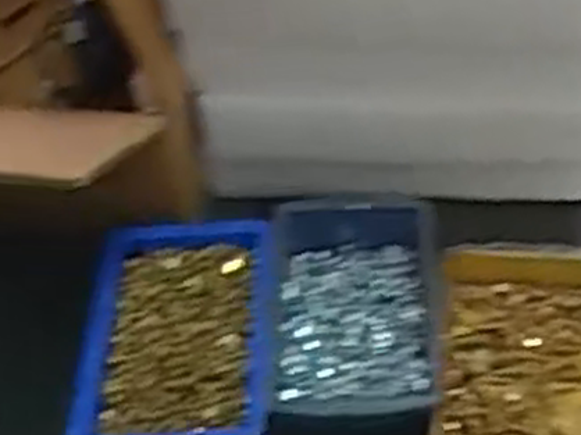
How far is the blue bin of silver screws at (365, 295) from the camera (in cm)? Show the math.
Opposite edges: (356, 199), (356, 419)
Real size: about 12.7 cm
Apparent size = 419 - 199 = 220 px
Focal length: about 1090 px
Depth = focal length * real size / apparent size = 1090 * 12.7 / 220 = 62.9 cm
